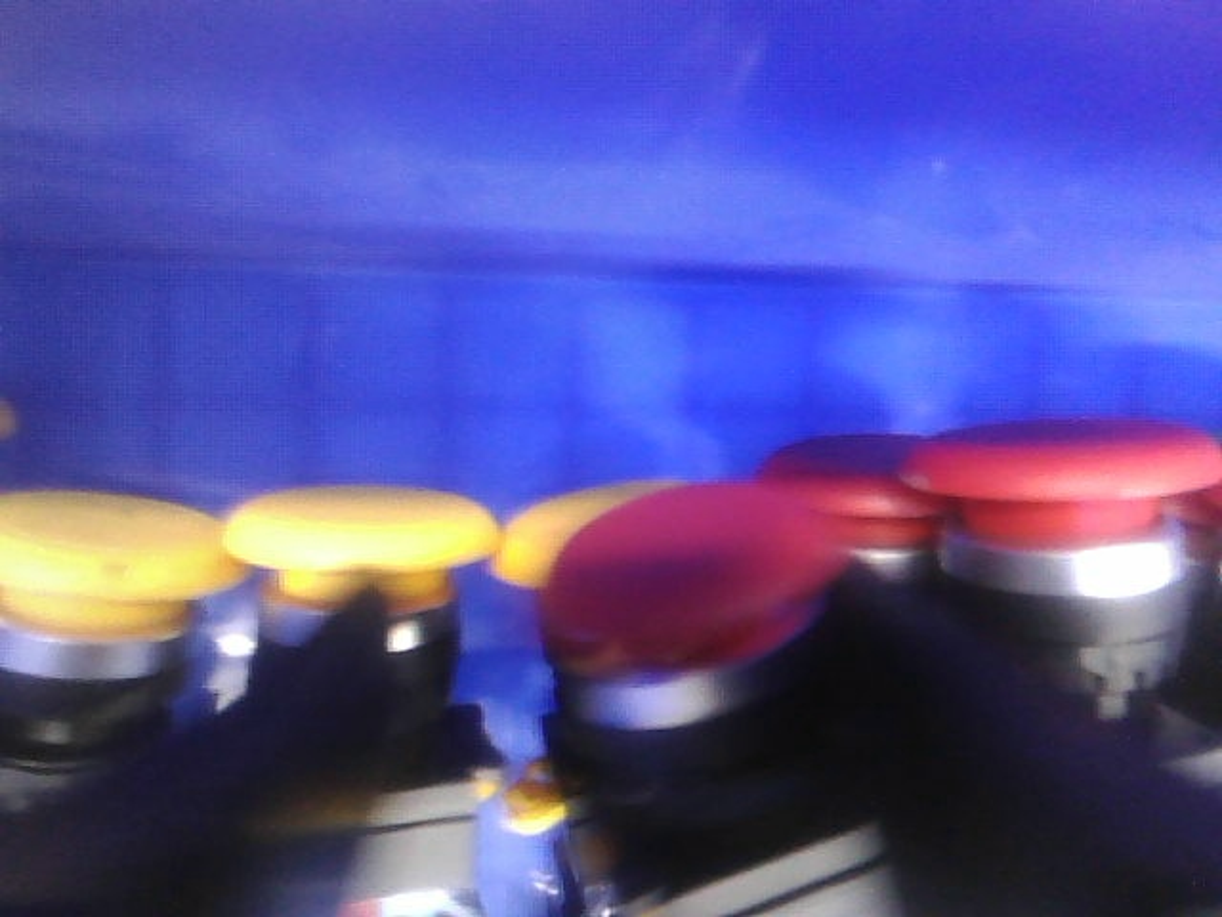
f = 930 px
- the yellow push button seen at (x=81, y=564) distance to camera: 11.5 cm
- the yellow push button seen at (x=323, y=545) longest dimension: 3.5 cm
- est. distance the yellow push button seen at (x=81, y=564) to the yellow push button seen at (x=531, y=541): 5.4 cm
